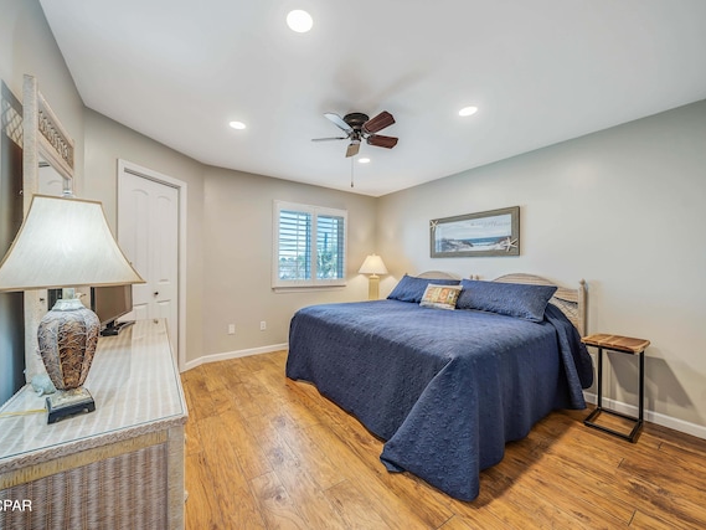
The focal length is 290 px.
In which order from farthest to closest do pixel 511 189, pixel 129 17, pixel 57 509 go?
1. pixel 511 189
2. pixel 129 17
3. pixel 57 509

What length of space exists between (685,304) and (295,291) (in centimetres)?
383

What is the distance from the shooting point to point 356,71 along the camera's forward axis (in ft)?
5.87

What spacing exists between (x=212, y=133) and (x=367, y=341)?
231cm

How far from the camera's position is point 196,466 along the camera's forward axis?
1.70 meters

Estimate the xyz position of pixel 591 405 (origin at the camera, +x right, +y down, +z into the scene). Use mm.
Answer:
(2122, 1257, 2684)

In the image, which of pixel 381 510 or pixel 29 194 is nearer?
pixel 29 194

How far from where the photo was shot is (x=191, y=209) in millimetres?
3176

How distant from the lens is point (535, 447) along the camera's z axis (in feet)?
6.60

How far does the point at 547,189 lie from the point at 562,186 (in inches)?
5.0

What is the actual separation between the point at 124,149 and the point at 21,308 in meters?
1.89

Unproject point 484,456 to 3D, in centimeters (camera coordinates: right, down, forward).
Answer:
(74, 109, 168)

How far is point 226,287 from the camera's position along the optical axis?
3557 millimetres

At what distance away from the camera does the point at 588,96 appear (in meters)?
2.11

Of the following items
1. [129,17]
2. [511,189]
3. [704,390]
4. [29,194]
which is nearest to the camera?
[29,194]

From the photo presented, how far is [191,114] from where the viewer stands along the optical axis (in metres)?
2.27

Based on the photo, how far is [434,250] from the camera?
13.4ft

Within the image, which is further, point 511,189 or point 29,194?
point 511,189

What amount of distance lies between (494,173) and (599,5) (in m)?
2.12

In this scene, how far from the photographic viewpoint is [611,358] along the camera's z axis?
2585 mm

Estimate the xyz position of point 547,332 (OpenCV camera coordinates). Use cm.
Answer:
(154, 53, 237)

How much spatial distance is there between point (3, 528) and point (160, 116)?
259 cm

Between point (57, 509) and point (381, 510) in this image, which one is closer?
point (57, 509)
